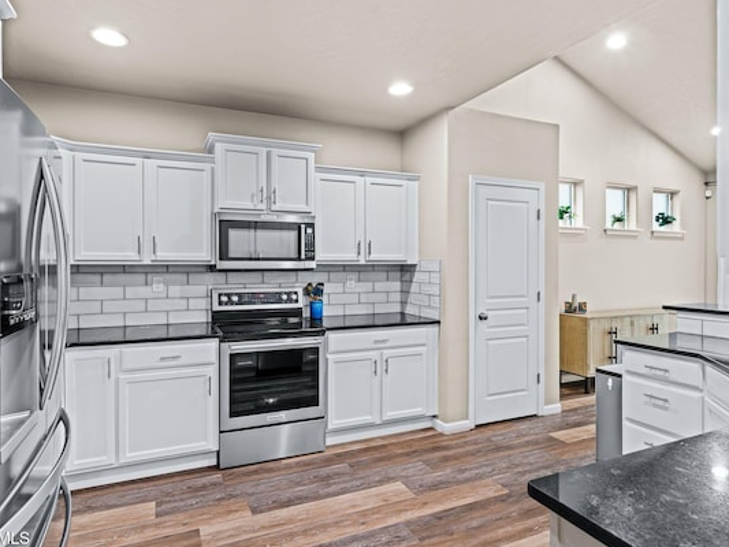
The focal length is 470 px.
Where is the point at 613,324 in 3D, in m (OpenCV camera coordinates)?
(2.67, 0.55, 5.11)

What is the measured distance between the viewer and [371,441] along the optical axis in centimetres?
363

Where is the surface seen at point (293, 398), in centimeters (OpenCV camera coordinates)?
(-51, 90, 332)

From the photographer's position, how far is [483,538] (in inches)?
92.2

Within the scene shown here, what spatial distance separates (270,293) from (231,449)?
1.24m

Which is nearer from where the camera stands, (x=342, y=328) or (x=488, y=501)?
(x=488, y=501)

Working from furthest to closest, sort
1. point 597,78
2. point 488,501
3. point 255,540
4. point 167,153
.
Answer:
1. point 597,78
2. point 167,153
3. point 488,501
4. point 255,540

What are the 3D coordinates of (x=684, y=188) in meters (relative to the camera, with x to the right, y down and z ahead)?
(4.30, -1.15, 6.44)

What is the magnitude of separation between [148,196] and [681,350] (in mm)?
3324

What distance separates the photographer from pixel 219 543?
2273mm

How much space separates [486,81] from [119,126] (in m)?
2.68

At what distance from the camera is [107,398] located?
9.21 feet

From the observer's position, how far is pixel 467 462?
3.24 metres

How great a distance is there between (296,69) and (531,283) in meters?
2.63

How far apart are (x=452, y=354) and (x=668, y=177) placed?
4.52 meters

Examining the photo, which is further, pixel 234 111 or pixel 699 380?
pixel 234 111

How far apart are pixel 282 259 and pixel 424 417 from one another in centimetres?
176

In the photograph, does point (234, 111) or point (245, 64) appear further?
point (234, 111)

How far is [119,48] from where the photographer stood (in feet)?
8.83

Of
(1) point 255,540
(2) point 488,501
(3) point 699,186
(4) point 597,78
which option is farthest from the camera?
(3) point 699,186

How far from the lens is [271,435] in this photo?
323cm

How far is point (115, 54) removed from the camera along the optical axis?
276cm

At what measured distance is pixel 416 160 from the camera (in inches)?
166
